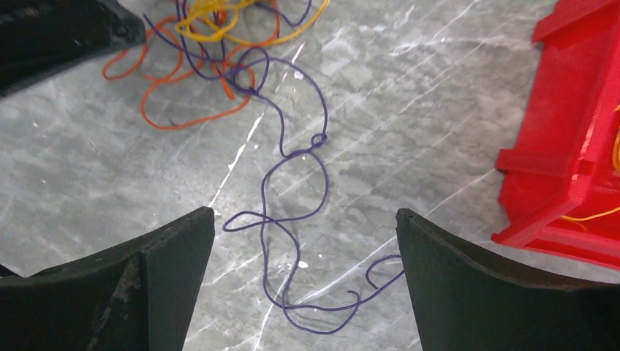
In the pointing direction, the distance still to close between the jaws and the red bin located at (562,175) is 21 millimeters.
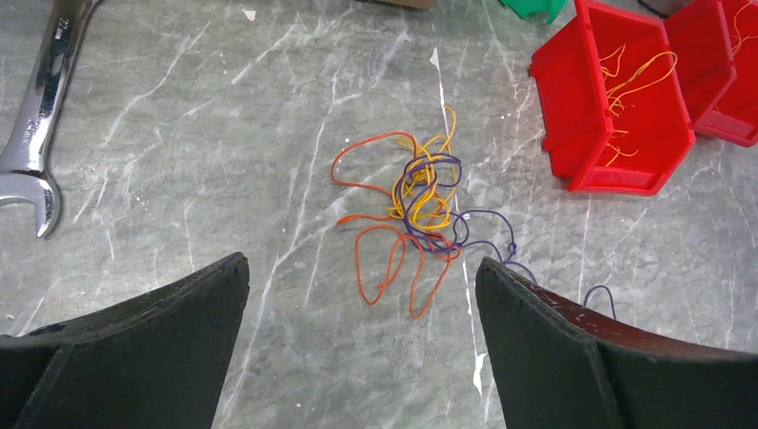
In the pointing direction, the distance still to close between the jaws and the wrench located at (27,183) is 86 millimeters.
